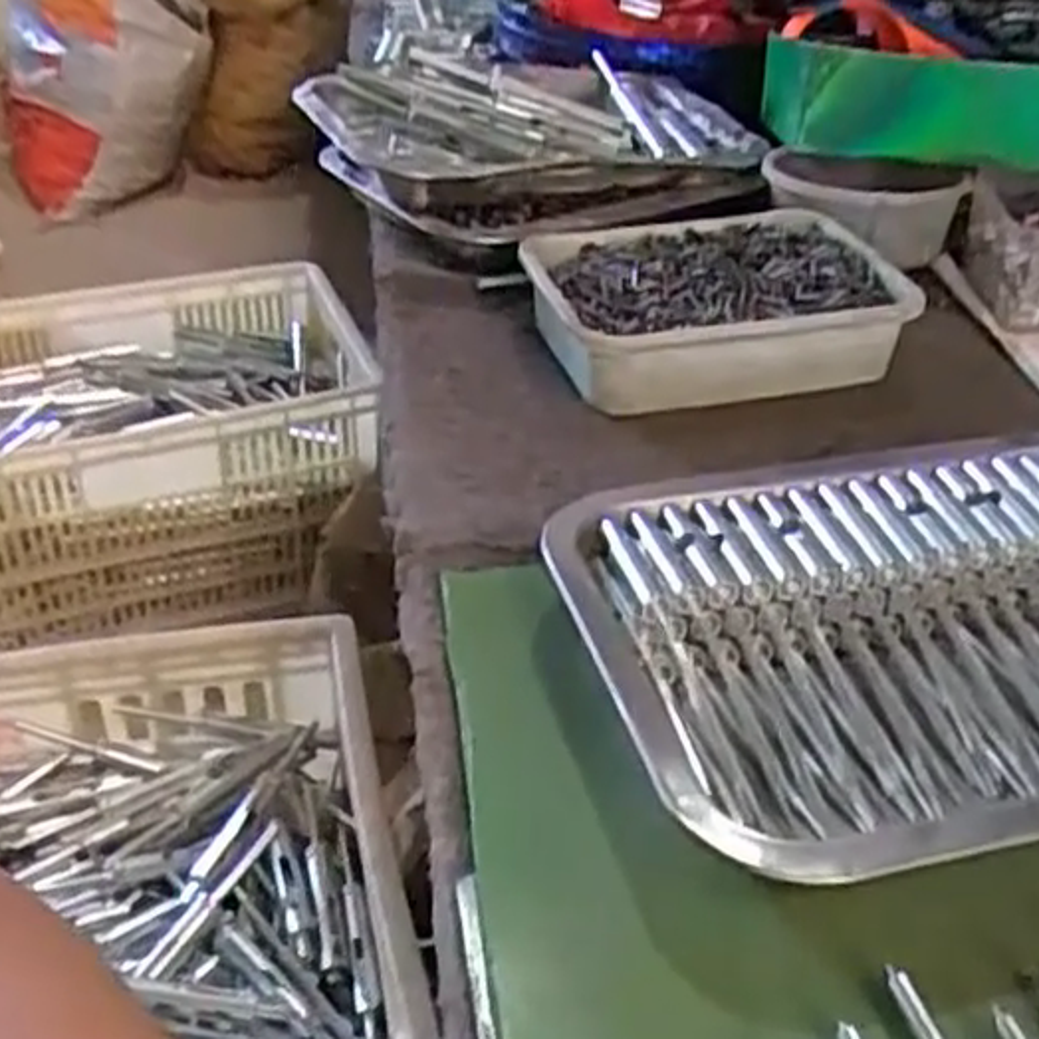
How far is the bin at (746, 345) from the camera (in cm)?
64.3
